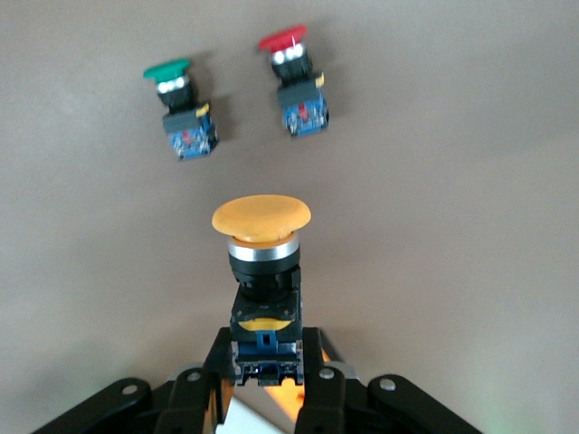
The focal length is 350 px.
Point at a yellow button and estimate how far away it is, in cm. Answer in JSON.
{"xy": [261, 218], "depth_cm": 13.9}
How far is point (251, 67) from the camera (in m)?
0.294
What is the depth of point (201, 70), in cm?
30.0
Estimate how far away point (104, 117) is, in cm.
33.3
